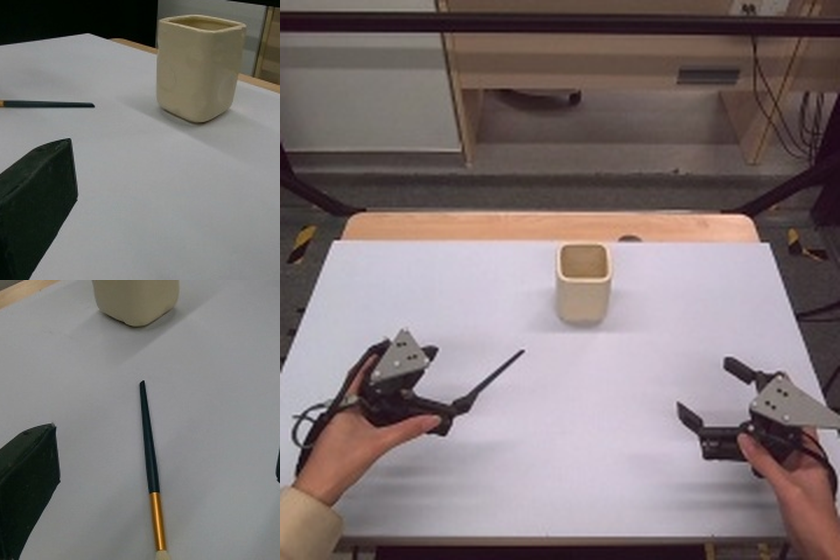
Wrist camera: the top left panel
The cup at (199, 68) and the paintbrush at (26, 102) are 217 millimeters apart.
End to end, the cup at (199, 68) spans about 135 millimeters.
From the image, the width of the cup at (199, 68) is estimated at 95 millimeters.
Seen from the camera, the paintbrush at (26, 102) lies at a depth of 330 millimeters.
